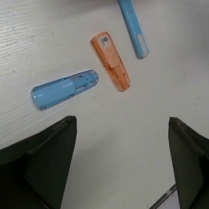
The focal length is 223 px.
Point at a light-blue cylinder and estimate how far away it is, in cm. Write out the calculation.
Location: (64, 89)
Endpoints: (33, 100), (98, 76)
Span in the image = sqrt((98 - 33)**2 + (100 - 76)**2) = 69 px
Actual span ~ 8.7 cm
Distance = focal length * actual span / span in the image = 223 * 8.7 / 69 = 28.1 cm
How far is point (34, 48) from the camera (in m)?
0.259
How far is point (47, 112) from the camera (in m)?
0.265
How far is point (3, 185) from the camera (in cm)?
6.5
